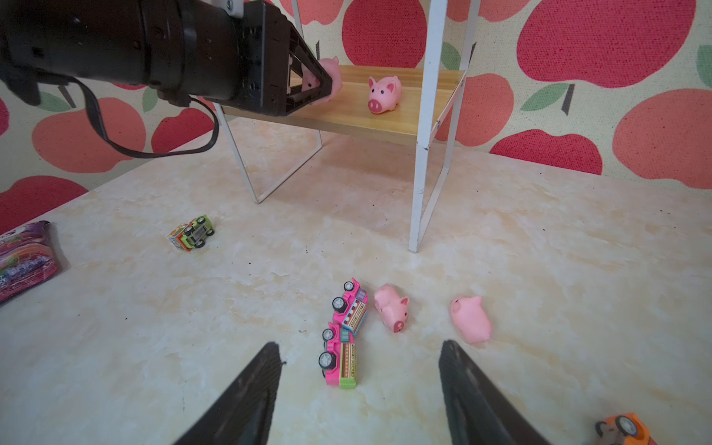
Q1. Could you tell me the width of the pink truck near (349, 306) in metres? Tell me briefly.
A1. 0.034 m

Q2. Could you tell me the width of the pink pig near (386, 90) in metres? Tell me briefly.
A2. 0.035 m

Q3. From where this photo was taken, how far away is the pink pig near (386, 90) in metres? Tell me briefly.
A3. Roughly 0.262 m.

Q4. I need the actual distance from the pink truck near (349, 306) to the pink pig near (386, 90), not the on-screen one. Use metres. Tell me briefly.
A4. ~0.217 m

